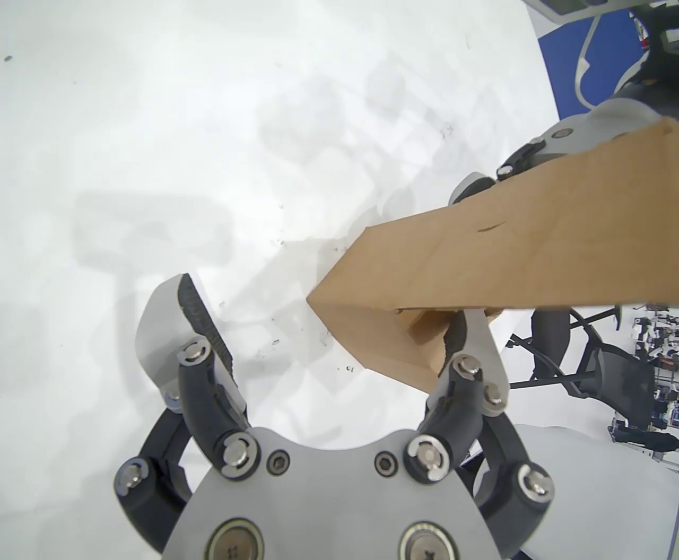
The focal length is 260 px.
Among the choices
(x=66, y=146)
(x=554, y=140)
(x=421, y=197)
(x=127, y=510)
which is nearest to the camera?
(x=127, y=510)

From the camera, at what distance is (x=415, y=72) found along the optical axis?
0.233 metres

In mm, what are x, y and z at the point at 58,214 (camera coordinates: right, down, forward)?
(-123, -33, 106)

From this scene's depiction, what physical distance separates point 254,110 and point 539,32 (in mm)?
3723

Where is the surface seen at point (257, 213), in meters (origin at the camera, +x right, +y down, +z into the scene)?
(-0.045, -0.045, 0.156)

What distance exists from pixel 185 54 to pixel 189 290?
136 millimetres

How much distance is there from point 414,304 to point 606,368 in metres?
1.650

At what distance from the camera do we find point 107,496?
4.55 inches

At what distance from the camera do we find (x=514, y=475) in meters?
0.061

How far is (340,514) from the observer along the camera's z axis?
0.170 ft

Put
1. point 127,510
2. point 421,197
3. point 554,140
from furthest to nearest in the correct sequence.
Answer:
point 421,197 > point 554,140 > point 127,510

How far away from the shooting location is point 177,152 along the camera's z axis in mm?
131

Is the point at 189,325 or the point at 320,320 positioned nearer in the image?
the point at 189,325

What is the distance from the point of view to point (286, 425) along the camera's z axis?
169 mm

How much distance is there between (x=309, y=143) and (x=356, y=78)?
78 mm

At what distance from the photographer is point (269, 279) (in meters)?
0.161

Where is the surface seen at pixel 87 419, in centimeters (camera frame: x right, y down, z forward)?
(-11.7, 6.3, 11.3)

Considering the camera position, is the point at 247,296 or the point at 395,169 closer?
the point at 247,296

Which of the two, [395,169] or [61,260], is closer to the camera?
[61,260]

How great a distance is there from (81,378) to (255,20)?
8.94 inches

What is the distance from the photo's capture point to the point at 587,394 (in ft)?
3.392

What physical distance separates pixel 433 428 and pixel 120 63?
0.205 meters

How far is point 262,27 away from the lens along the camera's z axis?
15.3 centimetres
